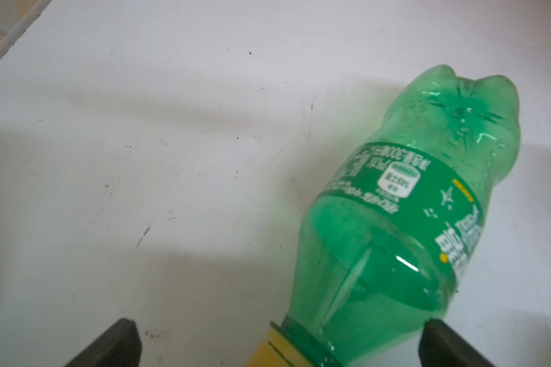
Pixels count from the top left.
Would the test x < width / 2 evaluate to true for the green yellow-capped plastic bottle near <392, 223>? Answer: no
From the middle of the image, which direction, right or left, should a sideways sweep go so that it reaches the border having never met the green yellow-capped plastic bottle near <392, 223>? Answer: left
